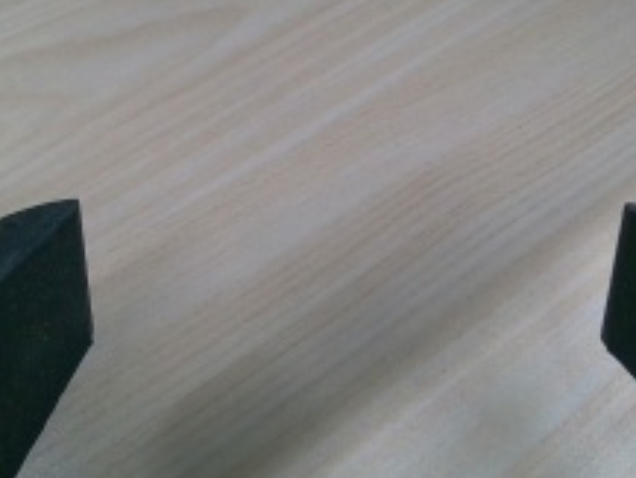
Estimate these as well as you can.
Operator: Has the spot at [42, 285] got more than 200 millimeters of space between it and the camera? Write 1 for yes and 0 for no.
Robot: 0
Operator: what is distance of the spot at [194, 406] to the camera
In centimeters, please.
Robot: The camera is 11.3 centimeters from the spot at [194, 406].
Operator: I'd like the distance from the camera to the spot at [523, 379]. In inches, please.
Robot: Roughly 4.7 inches from the viewpoint.
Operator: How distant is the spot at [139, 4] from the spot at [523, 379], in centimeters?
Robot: Estimated: 13.5 centimeters.
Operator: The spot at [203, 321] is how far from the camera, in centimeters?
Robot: Somewhere near 12.2 centimeters.
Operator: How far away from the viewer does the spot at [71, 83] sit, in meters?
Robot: Around 0.151 meters.
